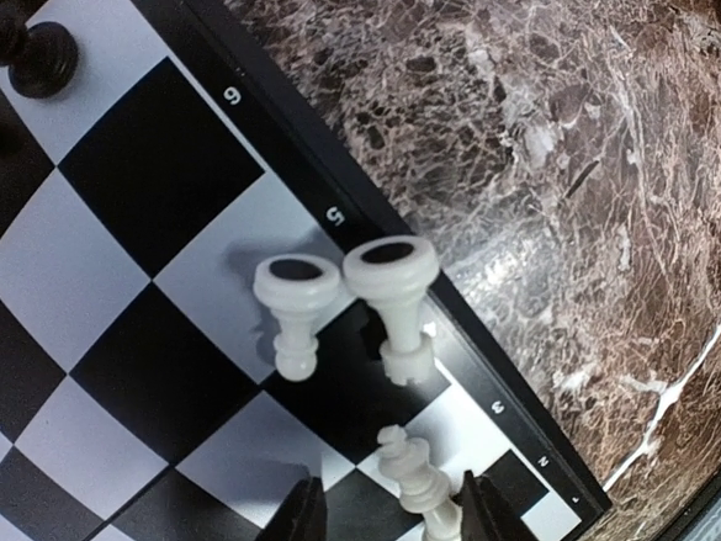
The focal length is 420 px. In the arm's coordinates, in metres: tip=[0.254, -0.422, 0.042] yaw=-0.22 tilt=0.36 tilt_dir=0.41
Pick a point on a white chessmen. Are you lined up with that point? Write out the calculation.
White chessmen: at (390, 271)
Where the gripper would land: (387, 484)
Offset right in the image ~ -0.002 m
Offset up in the image ~ 0.058 m
Image right, in the arm's axes = (cos(yaw), sin(yaw)) = (cos(-0.22), sin(-0.22)) = (0.976, -0.218)
Image up, in the arm's axes = (-sin(yaw), cos(yaw)) = (0.218, 0.976)
Move = offset right * image right + offset up * image up = -0.002 * (0.976, -0.218) + 0.058 * (0.218, 0.976) = (0.011, 0.057) m
Goal = tip + move = (0.254, -0.422) + (0.011, 0.057) = (0.265, -0.365) m
Distance to move = sqrt(0.011**2 + 0.057**2) = 0.058 m
Lined up (within 0.02 m)? 0.058 >= 0.02, so no
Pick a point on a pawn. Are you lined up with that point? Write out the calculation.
Pawn: at (297, 286)
Where the gripper would land: (387, 484)
Offset right in the image ~ -0.018 m
Offset up in the image ~ 0.056 m
Image right, in the arm's axes = (cos(yaw), sin(yaw)) = (cos(-0.22), sin(-0.22)) = (0.976, -0.218)
Image up, in the arm's axes = (-sin(yaw), cos(yaw)) = (0.218, 0.976)
Move = offset right * image right + offset up * image up = -0.018 * (0.976, -0.218) + 0.056 * (0.218, 0.976) = (-0.005, 0.059) m
Goal = tip + move = (0.254, -0.422) + (-0.005, 0.059) = (0.249, -0.363) m
Distance to move = sqrt((-0.005)**2 + 0.059**2) = 0.059 m
Lined up (within 0.02 m)? 0.059 >= 0.02, so no
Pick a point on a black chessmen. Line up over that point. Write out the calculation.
Black chessmen: at (51, 68)
Where the gripper would land: (387, 484)
Offset right in the image ~ -0.064 m
Offset up in the image ~ 0.100 m
Image right, in the arm's axes = (cos(yaw), sin(yaw)) = (cos(-0.22), sin(-0.22)) = (0.976, -0.218)
Image up, in the arm's axes = (-sin(yaw), cos(yaw)) = (0.218, 0.976)
Move = offset right * image right + offset up * image up = -0.064 * (0.976, -0.218) + 0.100 * (0.218, 0.976) = (-0.041, 0.112) m
Goal = tip + move = (0.254, -0.422) + (-0.041, 0.112) = (0.213, -0.310) m
Distance to move = sqrt((-0.041)**2 + 0.112**2) = 0.119 m
Already lined up (within 0.02 m)? 0.119 >= 0.02, so no
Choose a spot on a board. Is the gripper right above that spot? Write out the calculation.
Board: at (157, 440)
Where the gripper would land: (387, 484)
Offset right in the image ~ -0.053 m
Offset up in the image ~ 0.019 m
Image right, in the arm's axes = (cos(yaw), sin(yaw)) = (cos(-0.22), sin(-0.22)) = (0.976, -0.218)
Image up, in the arm's axes = (-sin(yaw), cos(yaw)) = (0.218, 0.976)
Move = offset right * image right + offset up * image up = -0.053 * (0.976, -0.218) + 0.019 * (0.218, 0.976) = (-0.048, 0.030) m
Goal = tip + move = (0.254, -0.422) + (-0.048, 0.030) = (0.206, -0.392) m
Distance to move = sqrt((-0.048)**2 + 0.030**2) = 0.057 m
Lined up (within 0.02 m)? 0.057 >= 0.02, so no
